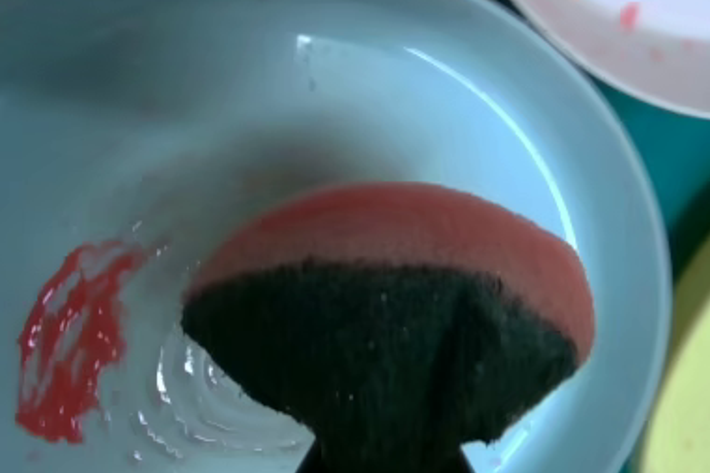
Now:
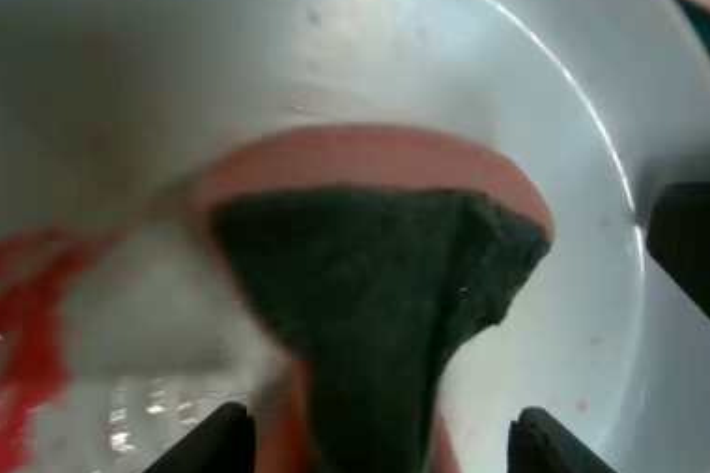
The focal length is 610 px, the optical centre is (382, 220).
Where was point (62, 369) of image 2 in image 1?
[119, 339]
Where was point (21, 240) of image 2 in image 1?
[92, 247]
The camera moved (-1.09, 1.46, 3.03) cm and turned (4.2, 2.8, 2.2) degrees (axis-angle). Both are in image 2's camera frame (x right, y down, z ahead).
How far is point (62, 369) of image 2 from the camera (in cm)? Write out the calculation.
Match in image 1: (119, 339)
Lens distortion: small
Without the rotation = (119, 339) rotated by (-4.2, -2.8, -2.2) degrees = (84, 401)
Disparity in y = 401 - 369 = 32 px
Pixels from centre = 401 - 220 = 181 px
Depth = (focal length · move down - pixels from centre · move ahead) / disparity = (610 · 1.46 - 181 · 3.03) / 32 = (890.6 - 548.43) / 32 = 342.17 / 32 = 10.7 cm
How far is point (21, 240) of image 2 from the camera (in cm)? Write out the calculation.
Match in image 1: (92, 247)
Lens distortion: small
Without the rotation = (92, 247) rotated by (-4.2, -2.8, -2.2) degrees = (55, 305)
Disparity in y = 305 - 240 = 65 px
Pixels from centre = 305 - 220 = 85 px
Depth = (focal length · move down - pixels from centre · move ahead) / disparity = (610 · 1.46 - 85 · 3.03) / 65 = (890.6 - 257.55) / 65 = 633.05 / 65 = 9.7 cm
